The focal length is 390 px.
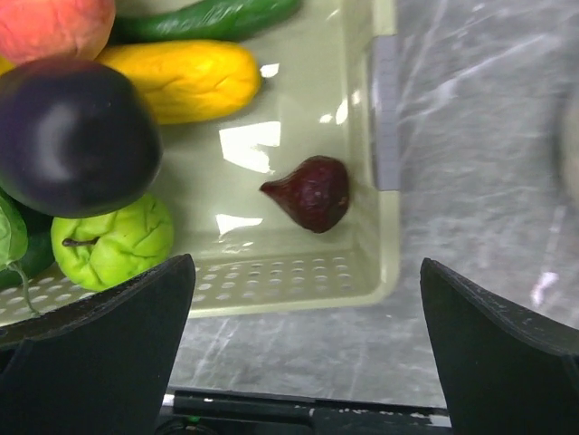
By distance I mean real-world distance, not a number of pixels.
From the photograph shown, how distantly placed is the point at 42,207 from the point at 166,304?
10.6 cm

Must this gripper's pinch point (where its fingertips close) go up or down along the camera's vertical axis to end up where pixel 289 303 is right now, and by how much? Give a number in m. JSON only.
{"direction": "down", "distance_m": 0.030}

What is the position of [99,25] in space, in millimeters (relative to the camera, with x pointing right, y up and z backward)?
(-98, 100, -211)

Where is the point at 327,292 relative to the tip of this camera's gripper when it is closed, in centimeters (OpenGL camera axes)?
(1.6, -2.6, -8.0)

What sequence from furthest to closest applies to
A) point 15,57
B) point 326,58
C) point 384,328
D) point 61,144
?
point 384,328
point 326,58
point 15,57
point 61,144

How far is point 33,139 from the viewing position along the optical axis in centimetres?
17.5

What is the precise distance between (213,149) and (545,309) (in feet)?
0.986

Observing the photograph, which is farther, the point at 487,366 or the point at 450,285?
the point at 450,285

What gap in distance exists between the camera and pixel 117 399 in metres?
0.098

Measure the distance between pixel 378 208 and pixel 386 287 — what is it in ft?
0.150

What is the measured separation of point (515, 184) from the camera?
0.291 m

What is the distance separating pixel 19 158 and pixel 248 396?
0.247 meters

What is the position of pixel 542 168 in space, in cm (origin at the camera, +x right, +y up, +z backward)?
(19.8, 3.9, -28.8)

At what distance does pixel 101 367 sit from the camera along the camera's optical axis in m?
0.091

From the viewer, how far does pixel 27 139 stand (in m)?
0.176

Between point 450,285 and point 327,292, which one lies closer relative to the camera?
point 450,285

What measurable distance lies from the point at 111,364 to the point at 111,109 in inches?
4.80

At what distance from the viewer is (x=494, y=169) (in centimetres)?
28.9

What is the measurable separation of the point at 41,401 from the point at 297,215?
194 mm

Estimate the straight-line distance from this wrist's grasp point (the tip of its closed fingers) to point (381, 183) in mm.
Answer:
81

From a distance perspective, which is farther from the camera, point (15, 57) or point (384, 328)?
point (384, 328)

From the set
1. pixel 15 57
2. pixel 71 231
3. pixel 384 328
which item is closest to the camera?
pixel 15 57

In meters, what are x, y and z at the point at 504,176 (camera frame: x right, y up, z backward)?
(0.168, 0.032, -0.290)

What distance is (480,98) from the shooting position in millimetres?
280

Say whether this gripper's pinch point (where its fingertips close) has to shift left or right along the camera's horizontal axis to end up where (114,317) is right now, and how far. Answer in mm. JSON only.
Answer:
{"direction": "left", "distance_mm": 48}

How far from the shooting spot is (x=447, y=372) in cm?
11.2

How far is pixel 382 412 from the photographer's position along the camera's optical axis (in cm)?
33.1
